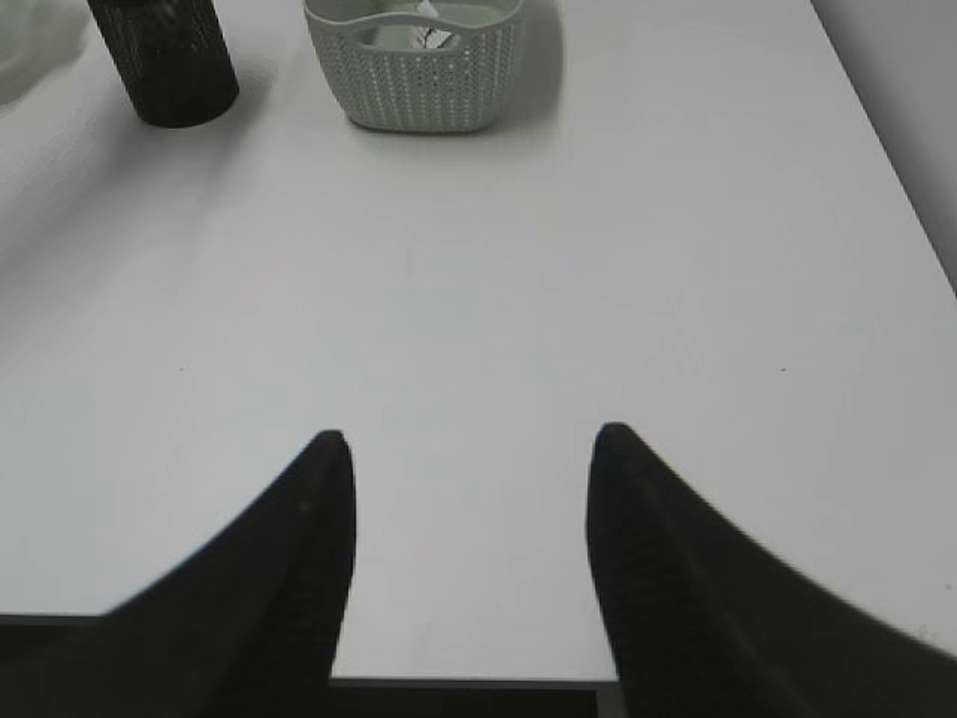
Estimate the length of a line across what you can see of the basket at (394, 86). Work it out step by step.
Real size ≈ 13.1 cm
Edge pixels: (322, 66), (518, 66)
Apparent size = 518 - 322 = 196 px
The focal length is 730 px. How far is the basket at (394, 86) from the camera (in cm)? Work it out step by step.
Depth = focal length · real size / apparent size = 730 · 13.1 / 196 = 48.8 cm
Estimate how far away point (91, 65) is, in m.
0.589
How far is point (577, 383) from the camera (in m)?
0.393
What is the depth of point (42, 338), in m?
0.422
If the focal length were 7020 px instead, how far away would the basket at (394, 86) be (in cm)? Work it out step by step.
Depth = focal length · real size / apparent size = 7020 · 13.1 / 196 = 469.2 cm
